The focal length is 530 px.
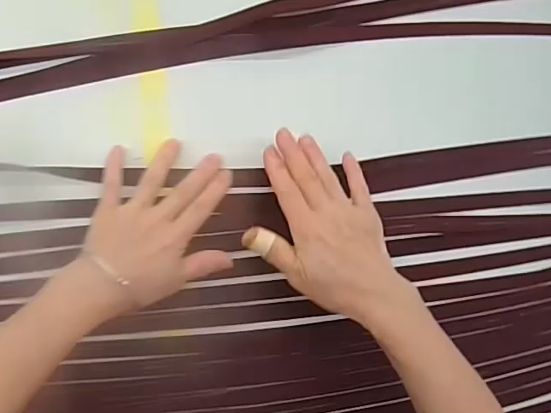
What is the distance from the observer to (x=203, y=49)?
44.7 centimetres

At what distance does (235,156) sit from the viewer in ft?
1.45

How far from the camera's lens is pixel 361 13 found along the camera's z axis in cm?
48.9

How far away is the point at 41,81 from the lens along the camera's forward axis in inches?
16.37

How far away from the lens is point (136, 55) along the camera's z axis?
435 millimetres

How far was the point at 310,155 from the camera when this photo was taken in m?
0.42

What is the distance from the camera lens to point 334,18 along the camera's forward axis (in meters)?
0.48

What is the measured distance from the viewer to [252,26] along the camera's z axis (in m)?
0.46
